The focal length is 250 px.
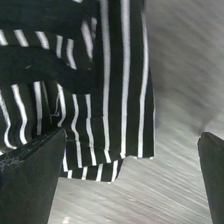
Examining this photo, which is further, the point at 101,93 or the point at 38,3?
the point at 101,93

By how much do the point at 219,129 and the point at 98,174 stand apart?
82 mm

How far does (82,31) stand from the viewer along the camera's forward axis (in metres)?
0.113

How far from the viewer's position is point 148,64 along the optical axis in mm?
122

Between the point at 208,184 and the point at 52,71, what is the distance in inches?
3.86

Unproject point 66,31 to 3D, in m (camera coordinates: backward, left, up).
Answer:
(-0.113, 0.020, 0.036)

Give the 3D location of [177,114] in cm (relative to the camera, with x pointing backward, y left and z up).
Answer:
(-14.3, -3.8, -0.2)

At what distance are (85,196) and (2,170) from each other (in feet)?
0.382

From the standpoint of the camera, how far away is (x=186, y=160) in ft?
0.536

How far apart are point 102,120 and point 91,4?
0.059 meters

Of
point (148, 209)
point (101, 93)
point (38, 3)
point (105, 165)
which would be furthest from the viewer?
point (148, 209)

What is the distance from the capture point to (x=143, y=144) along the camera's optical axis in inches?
5.70

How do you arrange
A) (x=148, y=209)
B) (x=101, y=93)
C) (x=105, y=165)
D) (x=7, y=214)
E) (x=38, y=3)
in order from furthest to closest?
(x=148, y=209)
(x=105, y=165)
(x=101, y=93)
(x=38, y=3)
(x=7, y=214)

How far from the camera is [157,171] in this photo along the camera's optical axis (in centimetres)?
17.1

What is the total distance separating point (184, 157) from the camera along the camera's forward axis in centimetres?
16.2

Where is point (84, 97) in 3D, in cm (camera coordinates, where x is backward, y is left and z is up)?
(-13.2, 1.4, 0.7)

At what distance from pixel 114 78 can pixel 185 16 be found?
4.5cm

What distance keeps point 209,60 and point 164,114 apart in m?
0.040

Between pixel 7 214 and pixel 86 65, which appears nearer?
pixel 7 214

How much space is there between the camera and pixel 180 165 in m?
0.167

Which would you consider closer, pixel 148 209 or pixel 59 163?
pixel 59 163

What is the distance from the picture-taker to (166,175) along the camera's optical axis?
17.3 cm

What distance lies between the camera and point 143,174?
175 millimetres
